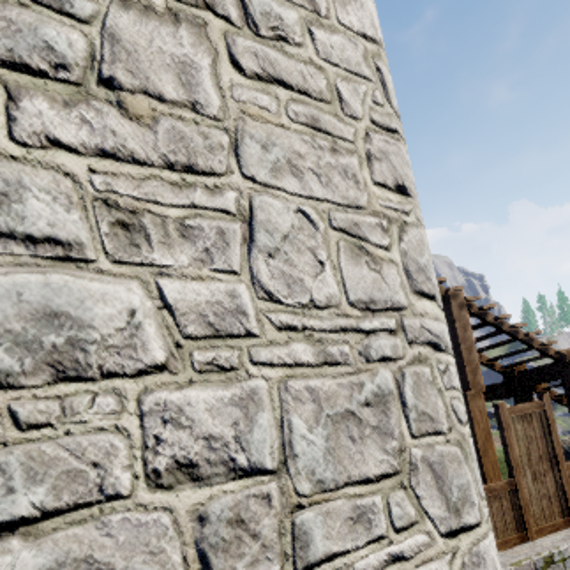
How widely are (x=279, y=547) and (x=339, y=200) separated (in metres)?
2.61

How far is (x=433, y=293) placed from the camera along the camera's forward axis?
4.91 m

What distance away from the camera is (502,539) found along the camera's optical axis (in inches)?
312

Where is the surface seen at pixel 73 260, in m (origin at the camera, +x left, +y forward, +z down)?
(1.07, 2.97, -0.10)

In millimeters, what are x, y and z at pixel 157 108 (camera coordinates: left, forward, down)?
(759, 3674, -1012)

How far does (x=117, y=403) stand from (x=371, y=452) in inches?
73.2

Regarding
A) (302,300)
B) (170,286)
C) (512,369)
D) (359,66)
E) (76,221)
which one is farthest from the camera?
(512,369)

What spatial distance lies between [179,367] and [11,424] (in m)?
0.91

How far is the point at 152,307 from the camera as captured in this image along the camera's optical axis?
3153 millimetres

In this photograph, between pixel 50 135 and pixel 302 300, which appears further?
pixel 302 300

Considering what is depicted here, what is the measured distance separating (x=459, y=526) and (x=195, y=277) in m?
2.80

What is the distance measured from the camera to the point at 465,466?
14.5 feet

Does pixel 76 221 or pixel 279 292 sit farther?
pixel 279 292

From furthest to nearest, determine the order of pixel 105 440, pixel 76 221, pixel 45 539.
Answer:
pixel 76 221
pixel 105 440
pixel 45 539

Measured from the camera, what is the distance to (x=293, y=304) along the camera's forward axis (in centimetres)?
383

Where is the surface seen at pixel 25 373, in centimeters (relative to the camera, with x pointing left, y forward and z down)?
(120, 261, 43)

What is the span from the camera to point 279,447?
3.35 metres

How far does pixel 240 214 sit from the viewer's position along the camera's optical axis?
3806 millimetres

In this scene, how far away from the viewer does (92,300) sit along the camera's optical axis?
2951 mm

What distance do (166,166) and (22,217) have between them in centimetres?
96

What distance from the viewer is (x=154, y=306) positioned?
316cm

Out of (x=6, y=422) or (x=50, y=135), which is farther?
(x=50, y=135)

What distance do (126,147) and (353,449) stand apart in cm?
234
